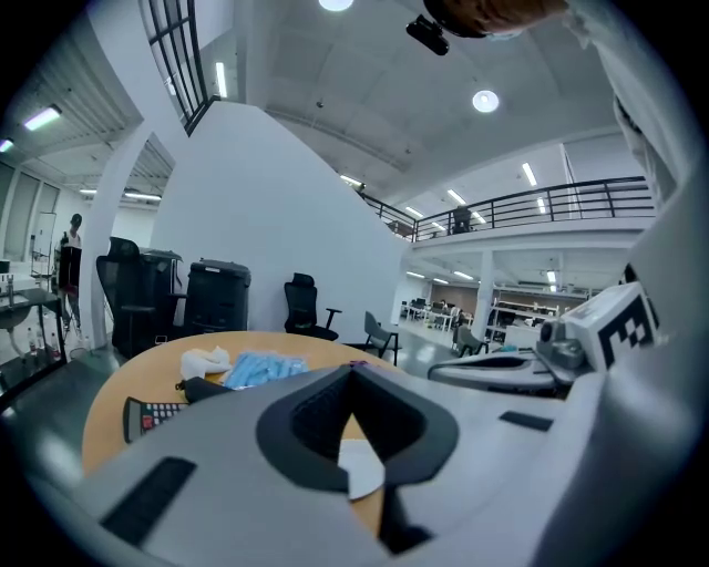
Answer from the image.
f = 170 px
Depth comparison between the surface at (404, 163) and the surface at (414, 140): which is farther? The more distant is the surface at (404, 163).
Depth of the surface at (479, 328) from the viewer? Close to 2.75 metres.
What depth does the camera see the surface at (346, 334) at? 2.68 metres, roughly.
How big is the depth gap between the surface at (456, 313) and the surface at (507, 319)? Roughly 2.24 metres farther from the camera.
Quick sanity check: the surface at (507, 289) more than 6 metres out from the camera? No
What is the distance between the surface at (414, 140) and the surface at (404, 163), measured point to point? It's about 0.84 metres.
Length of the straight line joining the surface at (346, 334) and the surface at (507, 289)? Approximately 3.94 metres.
